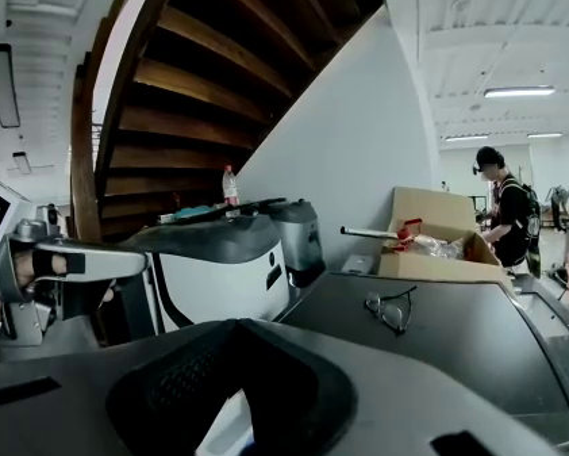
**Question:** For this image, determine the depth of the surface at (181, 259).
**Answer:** 547 mm.

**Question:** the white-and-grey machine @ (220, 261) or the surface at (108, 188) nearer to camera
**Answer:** The white-and-grey machine @ (220, 261).

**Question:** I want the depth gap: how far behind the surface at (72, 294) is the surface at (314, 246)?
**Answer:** 1274 mm.

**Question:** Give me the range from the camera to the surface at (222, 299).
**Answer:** 563 mm.

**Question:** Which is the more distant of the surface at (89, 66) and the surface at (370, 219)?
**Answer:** The surface at (370, 219).

